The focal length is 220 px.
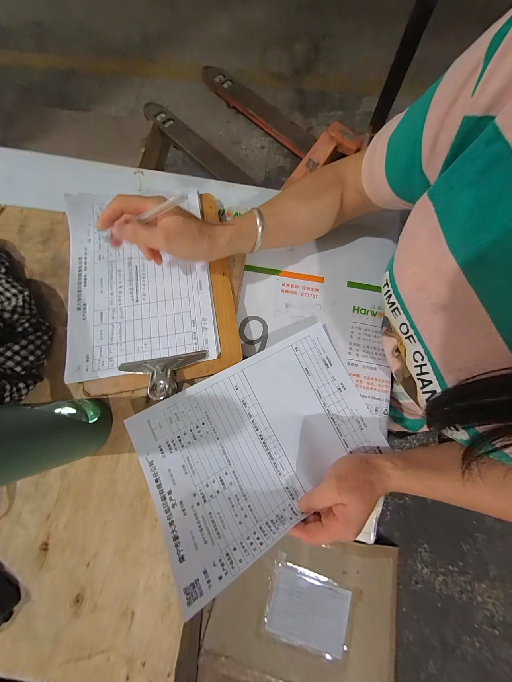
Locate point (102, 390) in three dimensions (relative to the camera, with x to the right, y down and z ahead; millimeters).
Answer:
(-207, 67, 300)

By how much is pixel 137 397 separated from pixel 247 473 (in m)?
0.179

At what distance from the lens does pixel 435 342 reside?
0.187 metres

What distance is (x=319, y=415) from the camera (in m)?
0.312

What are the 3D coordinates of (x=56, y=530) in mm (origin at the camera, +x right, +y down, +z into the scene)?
(-243, 231, 270)

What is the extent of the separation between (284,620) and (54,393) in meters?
1.266

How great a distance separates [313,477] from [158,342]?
0.280 metres

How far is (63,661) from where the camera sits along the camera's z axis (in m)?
0.237

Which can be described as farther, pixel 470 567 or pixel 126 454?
pixel 470 567

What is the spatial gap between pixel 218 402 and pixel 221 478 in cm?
9.0

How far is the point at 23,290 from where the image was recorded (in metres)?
0.309

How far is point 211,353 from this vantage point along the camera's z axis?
1.009 ft

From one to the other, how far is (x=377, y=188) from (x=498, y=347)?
19.4cm

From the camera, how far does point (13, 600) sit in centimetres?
25.1

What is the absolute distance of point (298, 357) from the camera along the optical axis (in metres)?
0.319

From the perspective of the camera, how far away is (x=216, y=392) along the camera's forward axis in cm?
29.9

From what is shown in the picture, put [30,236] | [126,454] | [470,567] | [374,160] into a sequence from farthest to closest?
1. [470,567]
2. [30,236]
3. [126,454]
4. [374,160]

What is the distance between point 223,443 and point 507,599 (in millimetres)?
1814

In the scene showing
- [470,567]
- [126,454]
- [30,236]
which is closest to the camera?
[126,454]

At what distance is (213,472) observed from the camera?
0.907 feet

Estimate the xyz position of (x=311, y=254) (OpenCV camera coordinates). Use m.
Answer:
(0.092, -0.142, 0.365)

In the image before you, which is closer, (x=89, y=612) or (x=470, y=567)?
(x=89, y=612)

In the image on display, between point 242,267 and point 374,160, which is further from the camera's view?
point 242,267
